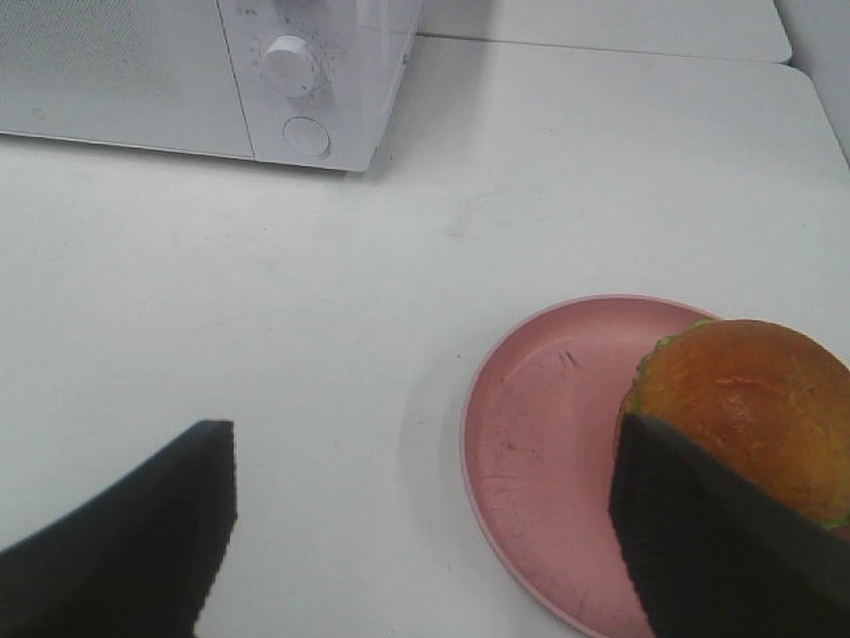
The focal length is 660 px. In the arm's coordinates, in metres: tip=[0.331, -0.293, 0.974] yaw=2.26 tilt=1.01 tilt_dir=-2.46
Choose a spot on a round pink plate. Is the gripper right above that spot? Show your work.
Round pink plate: at (533, 451)
Spot straight below the gripper: below the image
Gap right in the image ≈ 0.070 m
Gap up in the image ≈ 0.108 m
Image right, in the arm's axes = (cos(yaw), sin(yaw)) = (cos(2.26), sin(2.26)) = (-0.636, 0.772)
Image up, in the arm's axes = (-sin(yaw), cos(yaw)) = (-0.772, -0.636)
Move = gap right × image right + gap up × image up = 0.070 × (-0.636, 0.772) + 0.108 × (-0.772, -0.636) = (-0.128, -0.015) m
New position = tip + move = (0.331, -0.293) + (-0.128, -0.015) = (0.203, -0.308) m
Length of the move = √((-0.128)² + (-0.015)²) = 0.129 m
Lined up (within 0.02 m)? 0.129 ≥ 0.02, so no
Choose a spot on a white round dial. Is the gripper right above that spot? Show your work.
White round dial: at (291, 64)
Spot straight below the gripper: below the image
Gap right in the image ≈ -0.080 m
Gap up in the image ≈ 0.338 m
Image right, in the arm's axes = (cos(yaw), sin(yaw)) = (cos(2.26), sin(2.26)) = (-0.636, 0.772)
Image up, in the arm's axes = (-sin(yaw), cos(yaw)) = (-0.772, -0.636)
Move = gap right × image right + gap up × image up = -0.080 × (-0.636, 0.772) + 0.338 × (-0.772, -0.636) = (-0.210, -0.277) m
New position = tip + move = (0.331, -0.293) + (-0.210, -0.277) = (0.121, -0.570) m
Length of the move = √((-0.210)² + (-0.277)²) = 0.348 m
Lined up (within 0.02 m)? 0.348 ≥ 0.02, so no
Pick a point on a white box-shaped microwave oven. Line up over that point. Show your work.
White box-shaped microwave oven: at (199, 72)
Spot straight below the gripper: below the image
Gap right in the image ≈ -0.151 m
Gap up in the image ≈ 0.365 m
Image right, in the arm's axes = (cos(yaw), sin(yaw)) = (cos(2.26), sin(2.26)) = (-0.636, 0.772)
Image up, in the arm's axes = (-sin(yaw), cos(yaw)) = (-0.772, -0.636)
Move = gap right × image right + gap up × image up = -0.151 × (-0.636, 0.772) + 0.365 × (-0.772, -0.636) = (-0.186, -0.349) m
New position = tip + move = (0.331, -0.293) + (-0.186, -0.349) = (0.145, -0.642) m
Length of the move = √((-0.186)² + (-0.349)²) = 0.395 m
Lined up before the move (within 0.02 m)? 0.395 ≥ 0.02, so no
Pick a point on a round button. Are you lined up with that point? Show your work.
Round button: at (308, 137)
Spot straight below the gripper: below the image
Gap right in the image ≈ -0.078 m
Gap up in the image ≈ 0.351 m
Image right, in the arm's axes = (cos(yaw), sin(yaw)) = (cos(2.26), sin(2.26)) = (-0.636, 0.772)
Image up, in the arm's axes = (-sin(yaw), cos(yaw)) = (-0.772, -0.636)
Move = gap right × image right + gap up × image up = -0.078 × (-0.636, 0.772) + 0.351 × (-0.772, -0.636) = (-0.221, -0.283) m
New position = tip + move = (0.331, -0.293) + (-0.221, -0.283) = (0.110, -0.576) m
Length of the move = √((-0.221)² + (-0.283)²) = 0.359 m
Lined up (within 0.02 m)? 0.359 ≥ 0.02, so no
